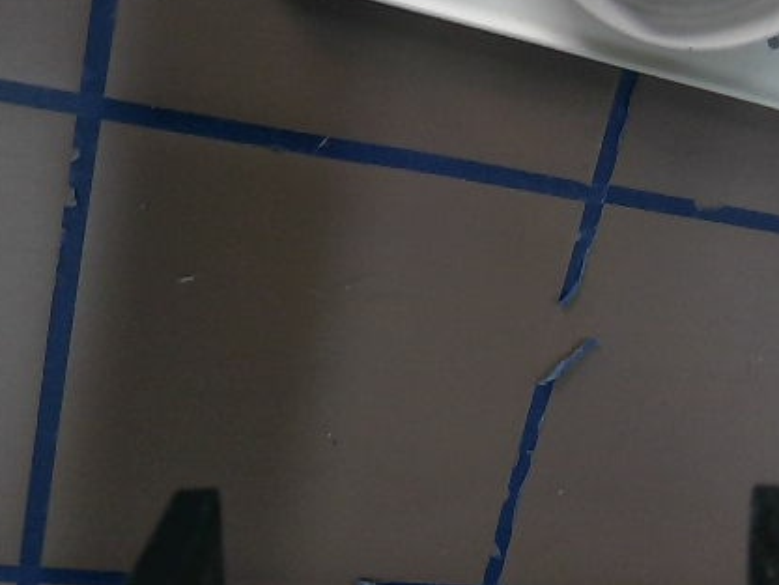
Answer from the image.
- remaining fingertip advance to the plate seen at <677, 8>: 26.2cm
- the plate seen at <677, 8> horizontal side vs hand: right
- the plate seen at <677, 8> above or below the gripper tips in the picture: above
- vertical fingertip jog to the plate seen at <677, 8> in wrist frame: up 11.9cm
